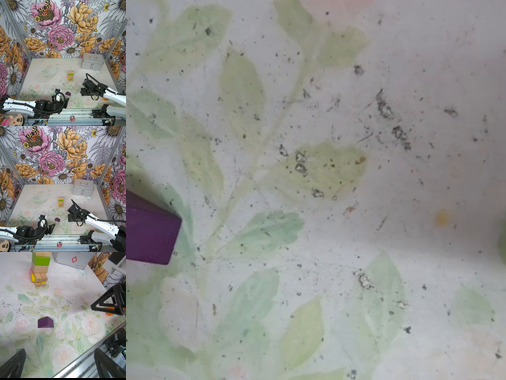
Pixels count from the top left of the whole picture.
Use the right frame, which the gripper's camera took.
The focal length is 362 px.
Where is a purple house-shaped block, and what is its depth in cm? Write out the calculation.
Position in the image: (132, 229)
Edge pixels: (126, 258), (142, 199)
Apparent size = sqrt((142 - 126)**2 + (258 - 199)**2) = 61 px
True size ~ 3.2 cm
Distance from the camera = focal length * true size / apparent size = 362 * 3.2 / 61 = 19.0 cm
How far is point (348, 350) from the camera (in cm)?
20.4
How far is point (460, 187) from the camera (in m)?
0.183
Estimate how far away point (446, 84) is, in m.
0.178
